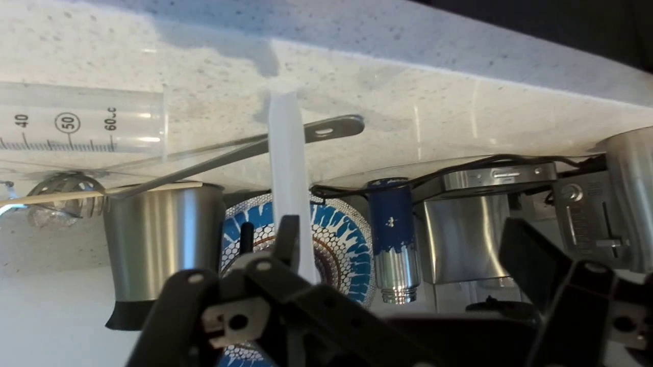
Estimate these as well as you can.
(1) Work out how far the blue bottle seen at (392, 218) is from the camera's viewpoint. Answer in cm.
Solution: about 59.8 centimetres
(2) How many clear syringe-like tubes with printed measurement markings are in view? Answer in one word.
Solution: One
(3) How far away from the viewer does the spot at pixel (602, 42) sit in cm?
Solution: about 31.9 centimetres
(4) depth from camera for the pale counter seen at (214, 67)
Answer in cm.
Solution: about 17.4 centimetres
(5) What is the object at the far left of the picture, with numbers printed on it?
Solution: A clear graduated plastic tube, like a large syringe
(6) How much distance lies between the pale counter seen at (214, 67) and the blue bottle seen at (392, 218), point to point in cm?
Solution: about 46.4 centimetres
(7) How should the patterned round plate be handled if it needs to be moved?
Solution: Hold it firmly by the rim
